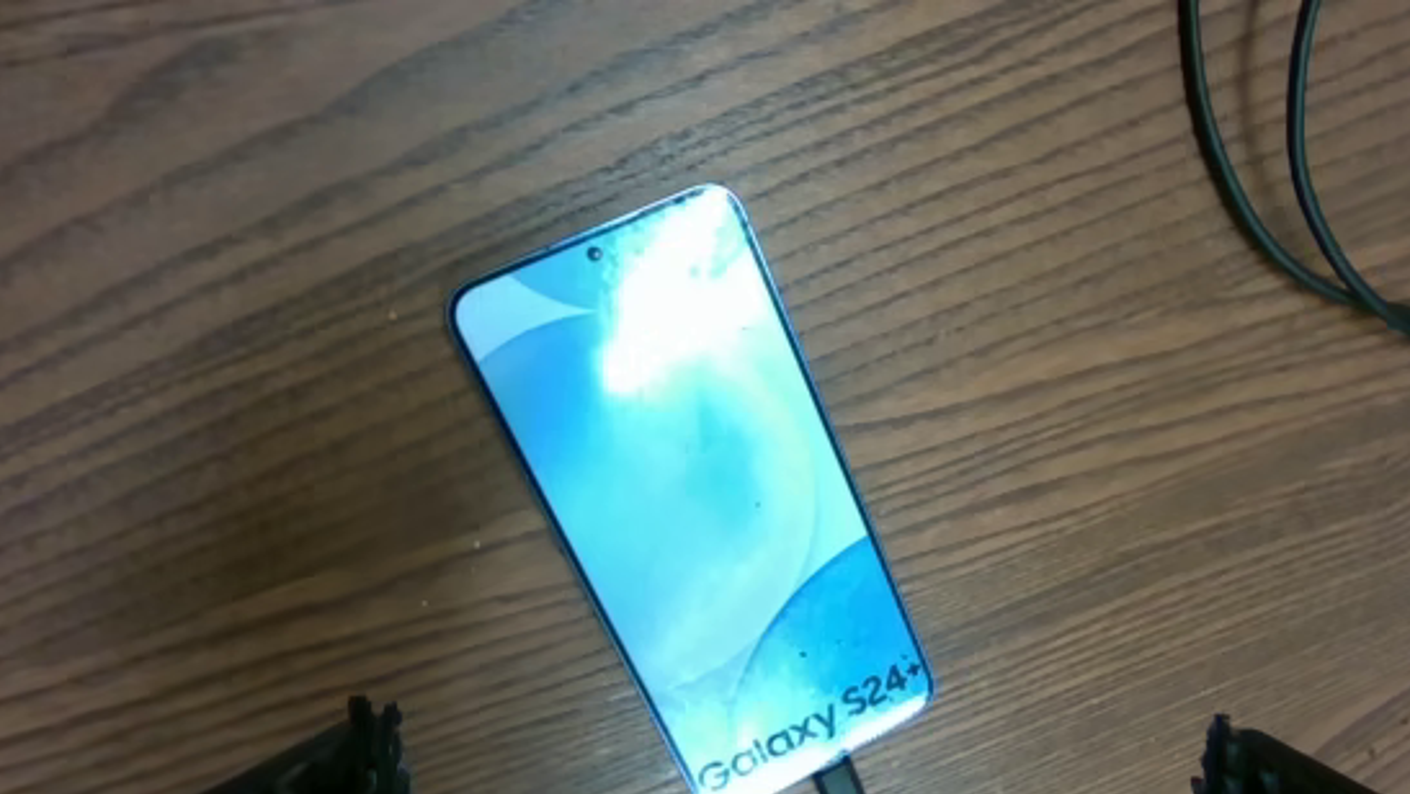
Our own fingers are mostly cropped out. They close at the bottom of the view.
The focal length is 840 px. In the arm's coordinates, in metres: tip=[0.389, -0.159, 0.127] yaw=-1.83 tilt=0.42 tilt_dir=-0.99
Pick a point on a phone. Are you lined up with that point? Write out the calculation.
Phone: pixel (630, 344)
Where the gripper would land: (669, 527)
Offset right in the image ≈ -0.009 m
Offset up in the image ≈ 0.046 m
Image right, in the arm's axes = (cos(yaw), sin(yaw)) = (cos(-1.83), sin(-1.83)) = (-0.256, -0.967)
Image up, in the arm's axes = (-sin(yaw), cos(yaw)) = (0.967, -0.256)
Move = offset right * image right + offset up * image up = -0.009 * (-0.256, -0.967) + 0.046 * (0.967, -0.256) = (0.047, -0.003) m
New position = tip + move = (0.389, -0.159) + (0.047, -0.003) = (0.436, -0.162) m
Length of the move = sqrt(0.047^2 + (-0.003)^2) = 0.047 m
Lined up (within 0.02 m)? 0.047 >= 0.02, so no
